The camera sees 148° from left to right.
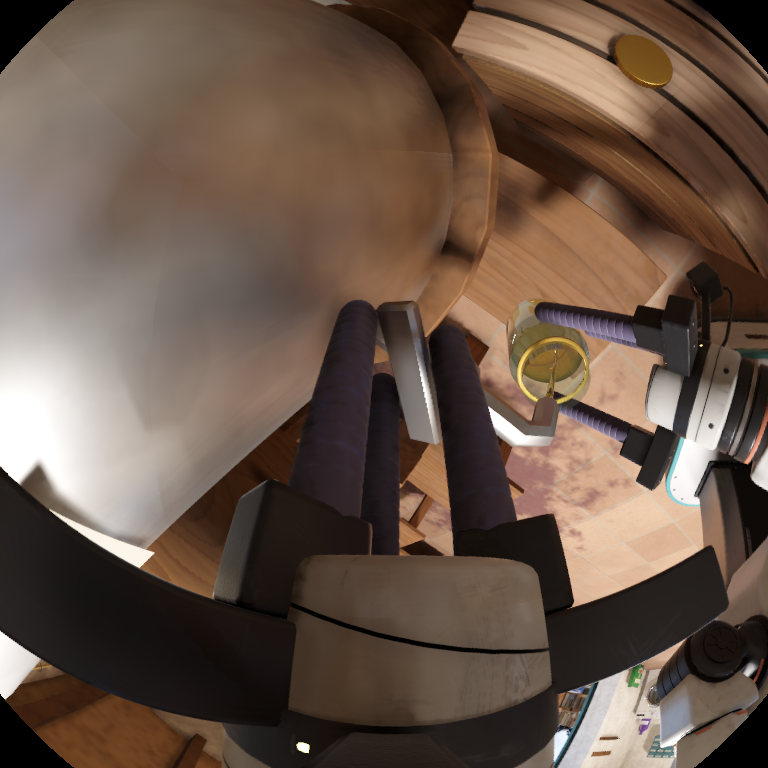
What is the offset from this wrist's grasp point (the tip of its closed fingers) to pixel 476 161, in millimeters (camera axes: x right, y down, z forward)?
(61, -141, 26)

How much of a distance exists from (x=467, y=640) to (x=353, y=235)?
0.131 m

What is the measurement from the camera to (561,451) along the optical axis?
37.94 inches

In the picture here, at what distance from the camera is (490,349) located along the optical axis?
3.031 feet

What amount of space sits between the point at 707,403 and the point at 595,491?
1174 mm

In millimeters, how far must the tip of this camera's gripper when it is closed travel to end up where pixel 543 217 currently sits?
399

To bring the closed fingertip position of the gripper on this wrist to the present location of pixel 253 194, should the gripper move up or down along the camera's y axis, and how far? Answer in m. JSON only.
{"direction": "up", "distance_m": 0.035}

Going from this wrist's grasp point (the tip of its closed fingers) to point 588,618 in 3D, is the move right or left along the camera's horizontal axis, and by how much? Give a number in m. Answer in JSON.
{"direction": "right", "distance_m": 0.033}

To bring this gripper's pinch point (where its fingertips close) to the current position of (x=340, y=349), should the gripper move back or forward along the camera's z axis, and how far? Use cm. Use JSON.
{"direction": "back", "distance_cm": 4.7}

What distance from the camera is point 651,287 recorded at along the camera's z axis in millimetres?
309

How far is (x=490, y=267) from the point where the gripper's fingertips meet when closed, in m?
0.403

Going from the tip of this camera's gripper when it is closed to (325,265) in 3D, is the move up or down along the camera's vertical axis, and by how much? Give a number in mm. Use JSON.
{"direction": "up", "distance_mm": 27}

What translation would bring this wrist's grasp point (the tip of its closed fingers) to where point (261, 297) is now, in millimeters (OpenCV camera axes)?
(-46, -9, -51)

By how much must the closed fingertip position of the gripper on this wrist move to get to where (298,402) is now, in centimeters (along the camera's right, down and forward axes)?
(-5.6, 3.0, 2.9)

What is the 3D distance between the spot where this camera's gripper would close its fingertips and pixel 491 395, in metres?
0.062

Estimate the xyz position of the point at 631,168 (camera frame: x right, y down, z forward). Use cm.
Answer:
(36.2, -31.5, 24.3)

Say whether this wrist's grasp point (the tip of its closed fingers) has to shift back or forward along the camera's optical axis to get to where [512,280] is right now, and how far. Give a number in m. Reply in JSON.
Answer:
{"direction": "forward", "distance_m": 0.307}

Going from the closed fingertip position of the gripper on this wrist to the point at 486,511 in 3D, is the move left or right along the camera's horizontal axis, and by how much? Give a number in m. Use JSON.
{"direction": "right", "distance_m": 0.018}

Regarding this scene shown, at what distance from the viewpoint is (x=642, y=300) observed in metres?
0.328
